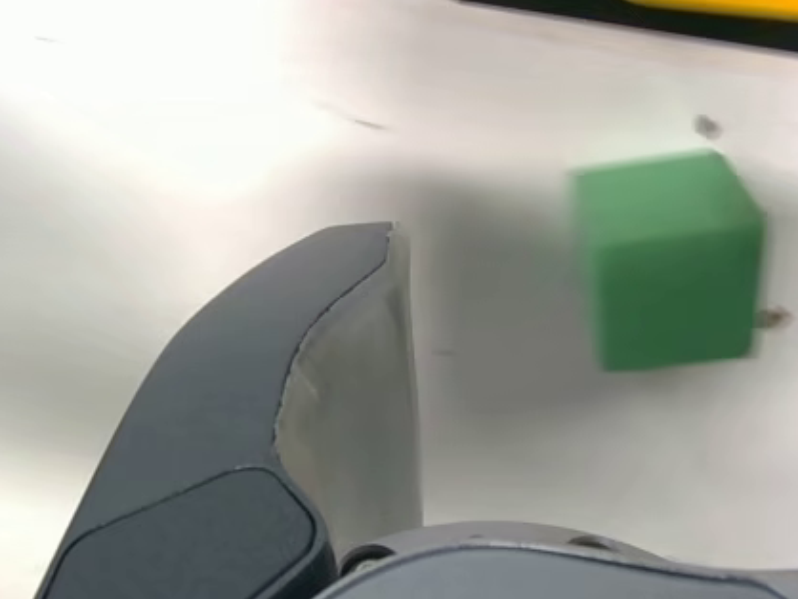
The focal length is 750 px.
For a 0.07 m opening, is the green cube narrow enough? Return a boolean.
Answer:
true
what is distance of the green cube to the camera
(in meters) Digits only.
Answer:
0.18
